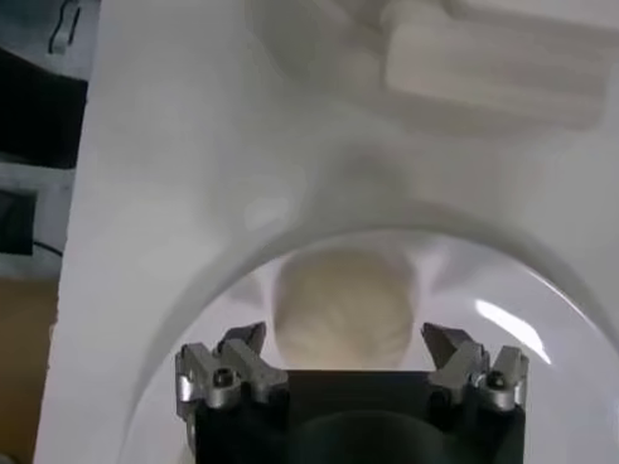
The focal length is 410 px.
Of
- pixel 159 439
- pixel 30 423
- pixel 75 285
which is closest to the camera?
pixel 159 439

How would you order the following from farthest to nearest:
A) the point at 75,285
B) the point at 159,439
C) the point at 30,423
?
the point at 30,423 > the point at 75,285 > the point at 159,439

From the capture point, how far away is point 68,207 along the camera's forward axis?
0.774m

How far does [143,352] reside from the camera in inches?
10.22

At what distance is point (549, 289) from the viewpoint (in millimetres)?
239

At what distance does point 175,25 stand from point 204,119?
0.222 feet

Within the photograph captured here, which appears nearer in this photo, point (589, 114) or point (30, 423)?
point (589, 114)

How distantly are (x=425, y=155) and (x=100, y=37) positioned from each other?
230 millimetres

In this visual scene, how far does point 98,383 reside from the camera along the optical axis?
10.15 inches

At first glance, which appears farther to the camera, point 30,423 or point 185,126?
point 30,423

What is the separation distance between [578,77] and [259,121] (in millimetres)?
222

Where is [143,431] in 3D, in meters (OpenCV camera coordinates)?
(-0.093, 0.112, 0.233)

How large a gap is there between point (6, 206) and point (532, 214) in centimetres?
87.3

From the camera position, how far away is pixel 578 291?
0.264m

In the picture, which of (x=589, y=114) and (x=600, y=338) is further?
(x=589, y=114)

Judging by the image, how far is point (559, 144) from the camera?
27.3cm

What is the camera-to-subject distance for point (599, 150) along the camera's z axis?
0.272 metres

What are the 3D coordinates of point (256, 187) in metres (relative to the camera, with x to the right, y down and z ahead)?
(-0.034, -0.029, 0.269)

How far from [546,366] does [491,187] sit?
0.388 feet

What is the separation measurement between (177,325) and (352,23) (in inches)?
9.07

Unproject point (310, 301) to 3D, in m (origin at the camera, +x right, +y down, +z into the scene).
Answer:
(0.001, 0.041, 0.244)

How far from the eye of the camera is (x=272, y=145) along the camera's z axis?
272mm

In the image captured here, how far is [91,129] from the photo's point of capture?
0.893 feet
